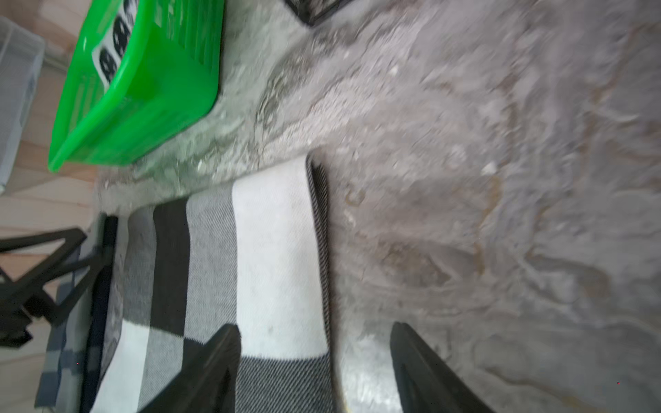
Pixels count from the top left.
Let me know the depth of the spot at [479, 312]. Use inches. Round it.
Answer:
About 4 in
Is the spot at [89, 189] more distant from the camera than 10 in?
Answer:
Yes
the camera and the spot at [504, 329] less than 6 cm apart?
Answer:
No
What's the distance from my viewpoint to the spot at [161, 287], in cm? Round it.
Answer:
About 25 cm
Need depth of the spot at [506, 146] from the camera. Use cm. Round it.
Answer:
About 12 cm
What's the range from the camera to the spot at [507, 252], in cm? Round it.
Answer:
About 11 cm
